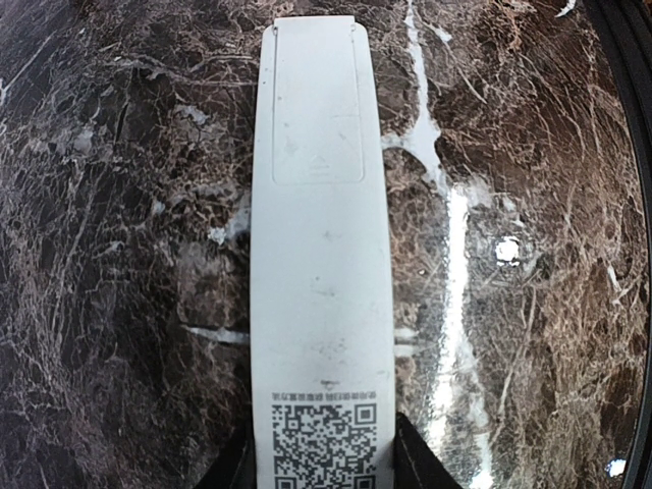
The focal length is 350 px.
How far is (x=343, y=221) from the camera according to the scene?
3.41 inches

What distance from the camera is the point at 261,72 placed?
3.80 inches

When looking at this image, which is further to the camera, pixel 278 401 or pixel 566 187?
pixel 566 187

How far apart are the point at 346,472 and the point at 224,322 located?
0.058 meters

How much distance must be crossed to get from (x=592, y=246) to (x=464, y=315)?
0.208ft

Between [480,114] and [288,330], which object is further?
[480,114]

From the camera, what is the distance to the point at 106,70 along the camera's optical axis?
0.409 feet

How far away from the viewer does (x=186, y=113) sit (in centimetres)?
11.8

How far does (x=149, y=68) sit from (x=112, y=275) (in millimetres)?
87

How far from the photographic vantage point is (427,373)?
99 millimetres

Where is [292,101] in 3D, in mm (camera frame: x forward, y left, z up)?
(94, 7, 41)

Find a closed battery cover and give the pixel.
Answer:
(316, 112)

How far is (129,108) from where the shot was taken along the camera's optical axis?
11.9 centimetres

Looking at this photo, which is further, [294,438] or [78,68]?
[78,68]

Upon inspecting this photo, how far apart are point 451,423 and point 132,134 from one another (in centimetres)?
15.2

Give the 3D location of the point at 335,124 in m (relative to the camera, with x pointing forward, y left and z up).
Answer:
(0.092, -0.005, 0.033)

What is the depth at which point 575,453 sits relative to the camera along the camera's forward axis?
0.090 m

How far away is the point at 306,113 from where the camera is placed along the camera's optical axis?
9.3cm
